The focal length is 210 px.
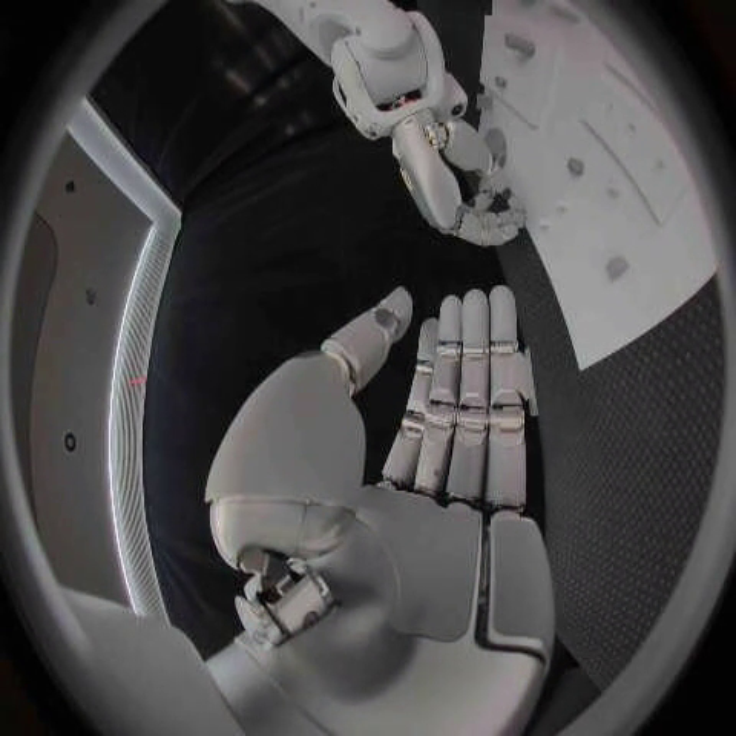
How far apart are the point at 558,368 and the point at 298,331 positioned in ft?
2.410

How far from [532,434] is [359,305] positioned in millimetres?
583

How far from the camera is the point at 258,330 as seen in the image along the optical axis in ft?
2.494

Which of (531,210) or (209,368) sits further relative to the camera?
(209,368)

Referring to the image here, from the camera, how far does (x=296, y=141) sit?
1.010m

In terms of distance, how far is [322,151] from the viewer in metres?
0.943

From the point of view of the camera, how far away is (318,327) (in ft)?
2.349

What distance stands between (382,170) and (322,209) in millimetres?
320

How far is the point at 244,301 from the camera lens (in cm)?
80.2

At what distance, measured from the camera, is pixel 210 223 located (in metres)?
0.996

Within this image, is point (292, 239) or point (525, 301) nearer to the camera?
point (525, 301)

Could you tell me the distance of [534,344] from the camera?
0.267 metres

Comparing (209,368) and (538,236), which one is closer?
(538,236)

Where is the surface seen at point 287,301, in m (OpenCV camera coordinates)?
(-0.325, -0.208, 0.763)

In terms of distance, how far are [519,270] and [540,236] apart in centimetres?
6.9

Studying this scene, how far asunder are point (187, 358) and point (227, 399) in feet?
1.224

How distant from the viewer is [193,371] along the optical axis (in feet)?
2.565

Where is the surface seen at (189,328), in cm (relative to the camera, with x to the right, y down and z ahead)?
(-94.7, -16.3, 84.1)

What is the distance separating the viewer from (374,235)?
0.754 meters

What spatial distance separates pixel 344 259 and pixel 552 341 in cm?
70.3

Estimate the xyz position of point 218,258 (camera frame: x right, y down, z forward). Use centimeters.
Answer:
(-82.9, -47.7, 90.2)
